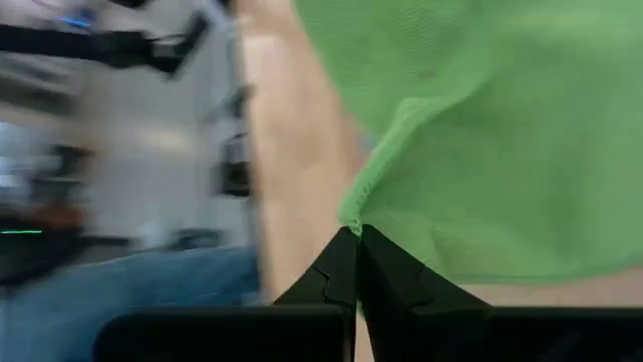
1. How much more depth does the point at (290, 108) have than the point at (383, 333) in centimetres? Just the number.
37.2
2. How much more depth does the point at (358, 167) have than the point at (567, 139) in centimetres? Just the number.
15.7
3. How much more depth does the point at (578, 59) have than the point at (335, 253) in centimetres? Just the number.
11.0
